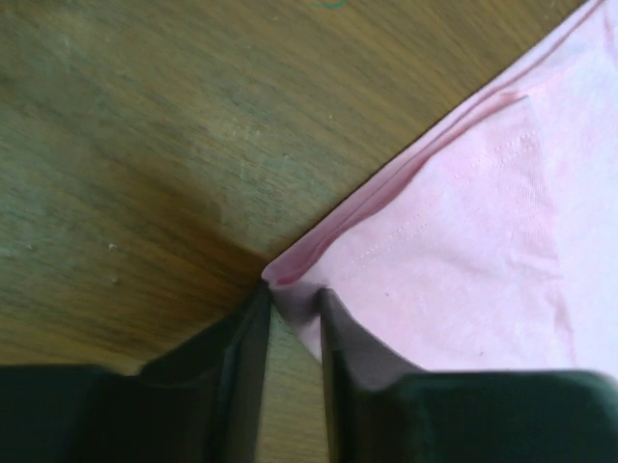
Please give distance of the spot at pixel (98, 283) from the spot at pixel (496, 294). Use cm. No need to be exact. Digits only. 19
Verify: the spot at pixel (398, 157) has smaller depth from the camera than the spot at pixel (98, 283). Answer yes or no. no
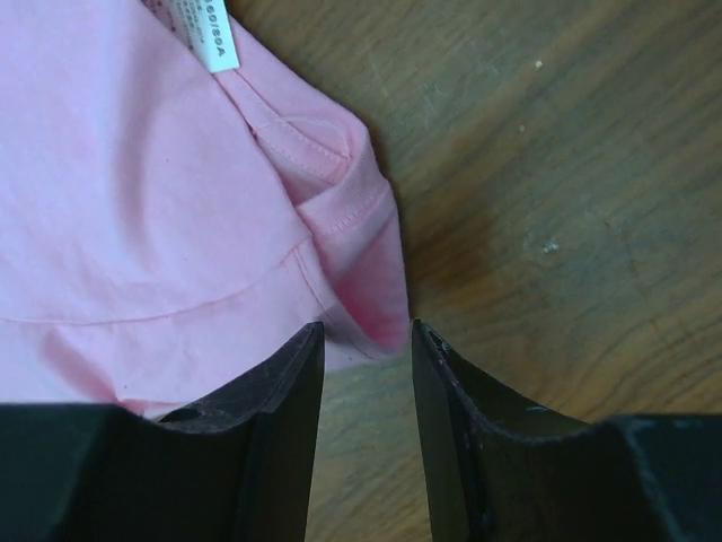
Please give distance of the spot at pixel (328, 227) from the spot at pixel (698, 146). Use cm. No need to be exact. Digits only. 12
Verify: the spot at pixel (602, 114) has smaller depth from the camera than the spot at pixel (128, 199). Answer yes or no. yes
